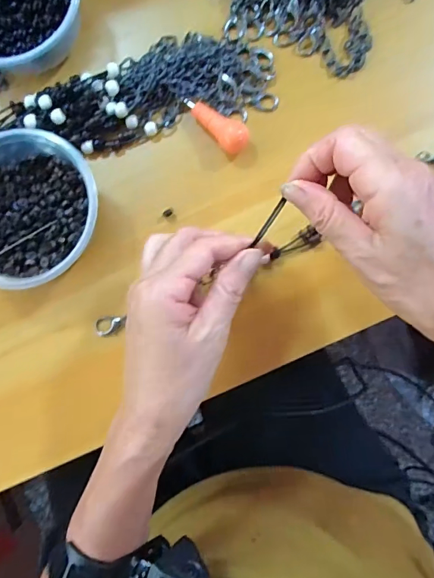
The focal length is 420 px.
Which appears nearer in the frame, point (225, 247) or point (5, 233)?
point (225, 247)

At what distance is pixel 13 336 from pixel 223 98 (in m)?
0.252

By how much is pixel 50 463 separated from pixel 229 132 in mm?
282

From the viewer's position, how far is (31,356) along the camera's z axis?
326 mm

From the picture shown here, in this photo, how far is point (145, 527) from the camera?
0.270 m

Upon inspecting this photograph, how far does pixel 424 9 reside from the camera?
324 mm

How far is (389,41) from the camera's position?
0.323m

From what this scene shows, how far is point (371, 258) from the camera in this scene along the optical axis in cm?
21.7

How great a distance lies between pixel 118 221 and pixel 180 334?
0.135m

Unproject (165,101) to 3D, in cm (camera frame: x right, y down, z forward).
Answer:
(-4.2, -15.3, 32.6)

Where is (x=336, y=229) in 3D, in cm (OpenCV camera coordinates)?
(6.5, -3.3, 22.6)

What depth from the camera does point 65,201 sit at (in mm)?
307

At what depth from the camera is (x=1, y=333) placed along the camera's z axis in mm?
327

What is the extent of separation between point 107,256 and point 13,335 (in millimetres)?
97

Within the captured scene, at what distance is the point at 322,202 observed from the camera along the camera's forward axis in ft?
0.752

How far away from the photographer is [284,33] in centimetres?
32.6

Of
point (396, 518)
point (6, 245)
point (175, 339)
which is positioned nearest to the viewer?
point (175, 339)

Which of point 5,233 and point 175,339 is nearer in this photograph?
point 175,339

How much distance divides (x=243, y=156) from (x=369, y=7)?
163mm

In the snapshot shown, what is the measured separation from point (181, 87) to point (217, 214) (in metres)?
0.105

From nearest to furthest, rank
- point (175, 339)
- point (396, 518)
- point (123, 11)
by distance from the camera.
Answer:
point (175, 339)
point (123, 11)
point (396, 518)

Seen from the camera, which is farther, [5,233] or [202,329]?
[5,233]

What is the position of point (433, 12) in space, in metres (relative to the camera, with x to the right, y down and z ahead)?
(0.174, -0.224, 0.324)
